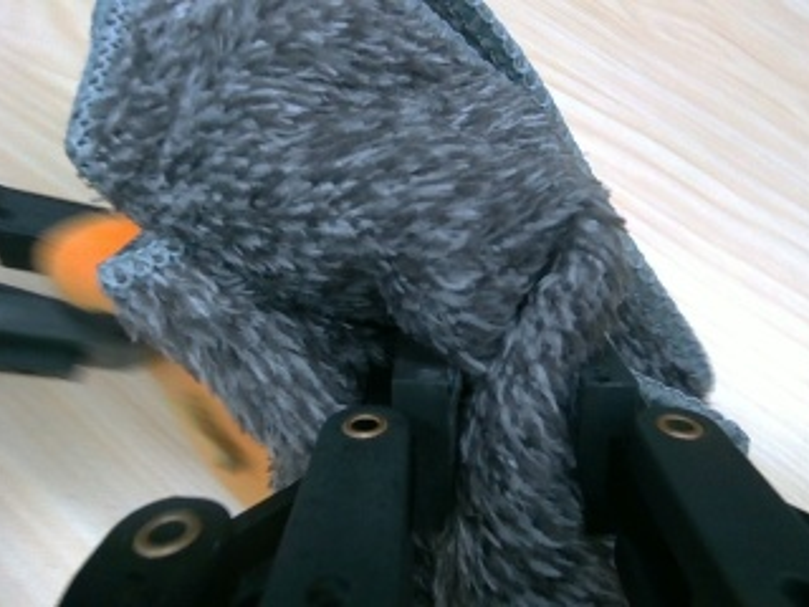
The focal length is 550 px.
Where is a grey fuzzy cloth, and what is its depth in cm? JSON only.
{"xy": [340, 201], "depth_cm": 7.8}
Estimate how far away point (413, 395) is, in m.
0.078
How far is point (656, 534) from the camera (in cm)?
6.3
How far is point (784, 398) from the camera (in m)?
0.206
